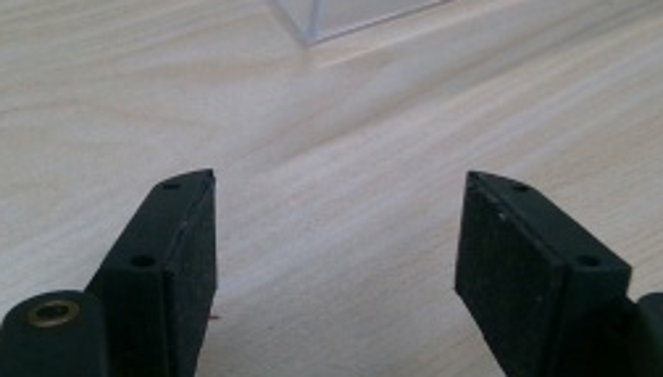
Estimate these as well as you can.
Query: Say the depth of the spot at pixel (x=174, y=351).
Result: around 6.9 cm
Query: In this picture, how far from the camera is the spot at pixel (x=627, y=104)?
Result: around 17.4 cm
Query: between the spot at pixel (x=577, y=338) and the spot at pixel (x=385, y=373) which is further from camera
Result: the spot at pixel (x=385, y=373)
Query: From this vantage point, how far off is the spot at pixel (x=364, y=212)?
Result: around 13.8 cm
